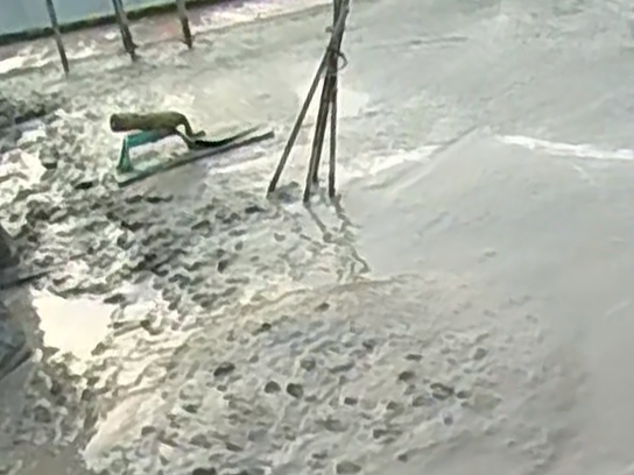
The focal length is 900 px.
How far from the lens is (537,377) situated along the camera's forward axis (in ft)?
2.980

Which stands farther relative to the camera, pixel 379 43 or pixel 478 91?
pixel 379 43

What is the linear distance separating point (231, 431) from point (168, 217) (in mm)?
611

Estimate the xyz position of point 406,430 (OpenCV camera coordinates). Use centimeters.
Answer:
(8.5, 18.4, 86.1)

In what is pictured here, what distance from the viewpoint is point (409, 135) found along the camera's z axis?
5.236 feet

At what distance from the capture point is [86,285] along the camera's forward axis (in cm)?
137.6

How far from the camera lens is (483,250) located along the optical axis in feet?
3.894

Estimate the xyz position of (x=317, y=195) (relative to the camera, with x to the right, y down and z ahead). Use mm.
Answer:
(1, -67, 1417)

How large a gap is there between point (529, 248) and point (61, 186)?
2.992 ft

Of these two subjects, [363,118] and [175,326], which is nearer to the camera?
[175,326]

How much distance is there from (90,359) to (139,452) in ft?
0.949

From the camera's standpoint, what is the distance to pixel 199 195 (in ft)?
4.896

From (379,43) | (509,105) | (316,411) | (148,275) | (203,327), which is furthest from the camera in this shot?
(379,43)

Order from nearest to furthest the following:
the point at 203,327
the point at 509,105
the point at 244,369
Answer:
the point at 244,369 → the point at 203,327 → the point at 509,105

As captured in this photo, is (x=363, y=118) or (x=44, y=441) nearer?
(x=44, y=441)

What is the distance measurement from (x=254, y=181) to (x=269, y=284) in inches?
13.92

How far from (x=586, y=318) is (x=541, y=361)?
106 millimetres

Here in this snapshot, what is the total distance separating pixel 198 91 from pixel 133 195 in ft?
1.959

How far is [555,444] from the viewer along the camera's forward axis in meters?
0.822

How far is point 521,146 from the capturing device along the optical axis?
1.492 meters

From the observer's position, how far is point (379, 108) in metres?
1.749

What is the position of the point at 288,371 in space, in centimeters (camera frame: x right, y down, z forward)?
(-3.1, 14.7, 98.9)

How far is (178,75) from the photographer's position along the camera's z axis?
7.219 ft
